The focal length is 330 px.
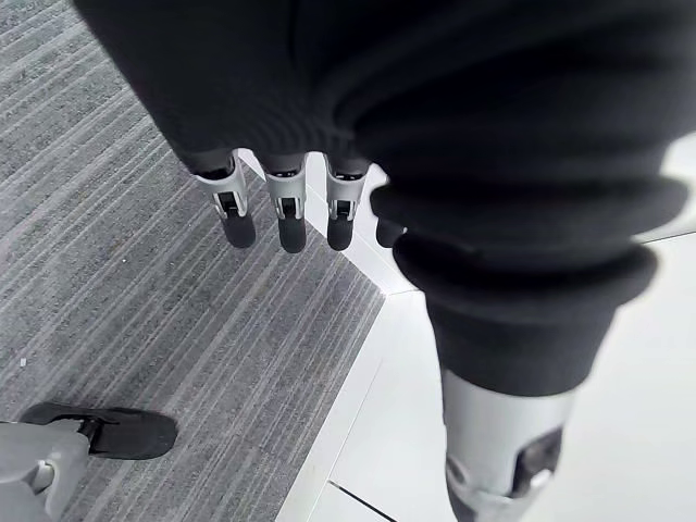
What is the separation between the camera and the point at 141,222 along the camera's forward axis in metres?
0.469

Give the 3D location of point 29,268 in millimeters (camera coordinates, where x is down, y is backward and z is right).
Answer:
(4, -411, -417)

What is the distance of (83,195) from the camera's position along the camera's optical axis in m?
0.445

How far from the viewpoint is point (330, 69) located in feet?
0.176

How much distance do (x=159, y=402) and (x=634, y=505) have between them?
53.9 cm

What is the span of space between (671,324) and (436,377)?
28.5 cm

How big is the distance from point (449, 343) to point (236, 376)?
50.0 cm

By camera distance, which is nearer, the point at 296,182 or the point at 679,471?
the point at 296,182

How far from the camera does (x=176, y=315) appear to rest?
18.57 inches

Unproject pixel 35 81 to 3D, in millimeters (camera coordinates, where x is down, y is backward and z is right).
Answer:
(-250, -440, -442)

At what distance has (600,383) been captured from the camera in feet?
1.148

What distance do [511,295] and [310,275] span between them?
539mm

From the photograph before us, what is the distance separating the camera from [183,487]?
0.453 meters

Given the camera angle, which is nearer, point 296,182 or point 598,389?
point 296,182

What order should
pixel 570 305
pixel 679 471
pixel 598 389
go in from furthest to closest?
pixel 598 389
pixel 679 471
pixel 570 305

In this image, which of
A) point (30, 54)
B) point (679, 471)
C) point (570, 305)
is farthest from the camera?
point (30, 54)

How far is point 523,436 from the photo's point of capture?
0.225ft

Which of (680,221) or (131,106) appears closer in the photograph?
(680,221)

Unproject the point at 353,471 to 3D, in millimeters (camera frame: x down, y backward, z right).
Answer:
(291, -464, -8)

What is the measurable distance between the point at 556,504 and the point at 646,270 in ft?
1.216

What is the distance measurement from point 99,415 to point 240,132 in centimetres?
48.8

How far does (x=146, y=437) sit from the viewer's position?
1.405 ft

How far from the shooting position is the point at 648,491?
0.889ft
